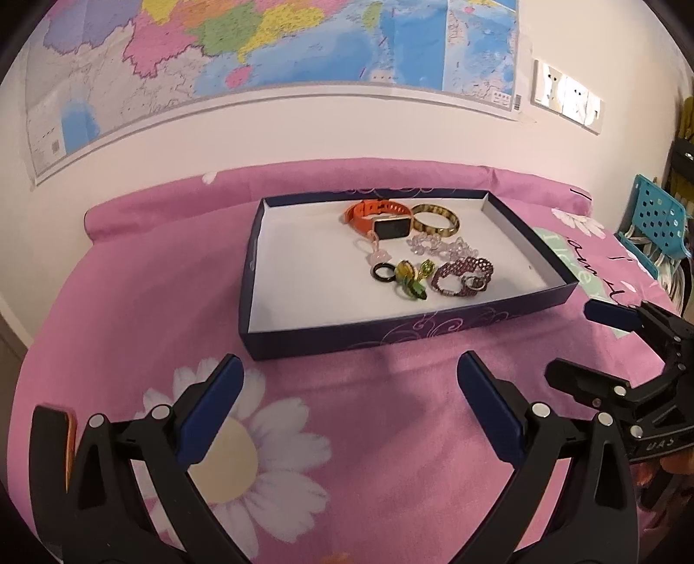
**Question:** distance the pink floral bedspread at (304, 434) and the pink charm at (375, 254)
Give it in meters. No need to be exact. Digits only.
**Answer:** 0.17

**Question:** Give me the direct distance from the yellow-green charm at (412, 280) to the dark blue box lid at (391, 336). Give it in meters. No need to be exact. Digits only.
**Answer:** 0.06

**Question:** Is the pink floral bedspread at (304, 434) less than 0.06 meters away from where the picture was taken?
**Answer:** No

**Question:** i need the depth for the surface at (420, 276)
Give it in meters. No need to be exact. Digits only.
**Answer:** 0.23

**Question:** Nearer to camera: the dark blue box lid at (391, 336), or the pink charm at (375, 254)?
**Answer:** dark blue box lid

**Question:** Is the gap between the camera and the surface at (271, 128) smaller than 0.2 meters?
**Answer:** No

